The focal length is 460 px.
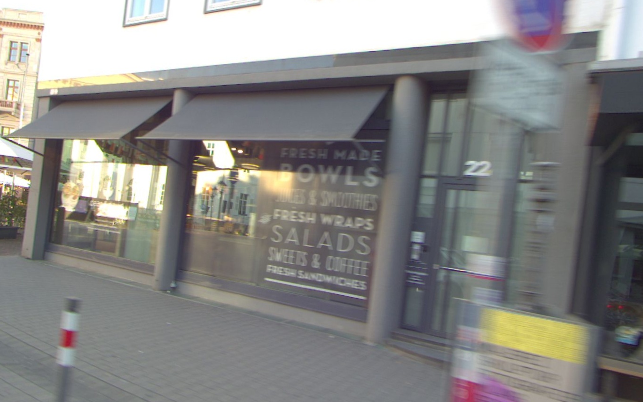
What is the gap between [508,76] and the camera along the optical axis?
61.0 inches

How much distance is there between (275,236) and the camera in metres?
8.15

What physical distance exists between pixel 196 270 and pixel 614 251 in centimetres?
664

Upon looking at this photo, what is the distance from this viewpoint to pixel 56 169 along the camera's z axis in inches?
434

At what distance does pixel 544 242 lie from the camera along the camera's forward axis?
8.87ft

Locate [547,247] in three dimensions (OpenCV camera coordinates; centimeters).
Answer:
(127, 26, 275)

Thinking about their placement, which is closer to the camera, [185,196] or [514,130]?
[514,130]

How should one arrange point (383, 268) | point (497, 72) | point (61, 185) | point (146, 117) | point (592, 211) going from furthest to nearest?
point (61, 185) → point (146, 117) → point (383, 268) → point (592, 211) → point (497, 72)

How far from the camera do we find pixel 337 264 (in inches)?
298

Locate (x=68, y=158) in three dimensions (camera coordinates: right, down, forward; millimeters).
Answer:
(-6428, -1048, 11342)

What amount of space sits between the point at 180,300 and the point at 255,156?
3404 mm

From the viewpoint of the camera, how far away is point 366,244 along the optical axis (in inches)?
292

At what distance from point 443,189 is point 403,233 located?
910 mm

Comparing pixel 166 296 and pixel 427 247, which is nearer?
pixel 427 247

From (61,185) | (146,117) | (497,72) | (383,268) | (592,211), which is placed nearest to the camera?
(497,72)

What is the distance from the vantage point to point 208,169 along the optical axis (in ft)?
35.3

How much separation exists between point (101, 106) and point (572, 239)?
938cm

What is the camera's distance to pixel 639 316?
7.70 metres

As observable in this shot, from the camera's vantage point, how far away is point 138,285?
9236 mm

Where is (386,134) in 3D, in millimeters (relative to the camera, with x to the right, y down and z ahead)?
(997, -990, 7511)

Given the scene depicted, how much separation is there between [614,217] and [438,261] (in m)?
2.22

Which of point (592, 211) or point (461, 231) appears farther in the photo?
point (461, 231)

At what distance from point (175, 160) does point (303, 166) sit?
2708 mm
